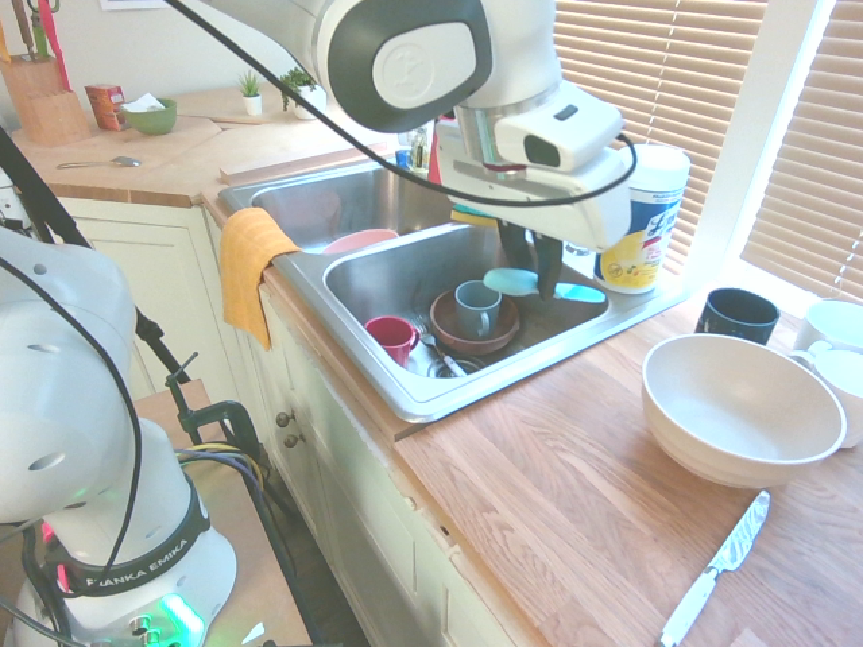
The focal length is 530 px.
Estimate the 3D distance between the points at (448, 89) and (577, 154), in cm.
10.0
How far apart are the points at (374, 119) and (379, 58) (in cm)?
4.0
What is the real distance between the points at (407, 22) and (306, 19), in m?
0.115
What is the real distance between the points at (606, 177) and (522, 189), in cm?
8.1
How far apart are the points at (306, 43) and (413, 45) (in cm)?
10.9
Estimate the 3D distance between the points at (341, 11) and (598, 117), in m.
0.190
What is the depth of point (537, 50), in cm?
37.1
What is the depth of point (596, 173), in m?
0.389
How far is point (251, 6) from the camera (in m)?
0.388
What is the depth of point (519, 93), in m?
0.382
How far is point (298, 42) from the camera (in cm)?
40.9
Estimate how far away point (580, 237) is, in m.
0.433
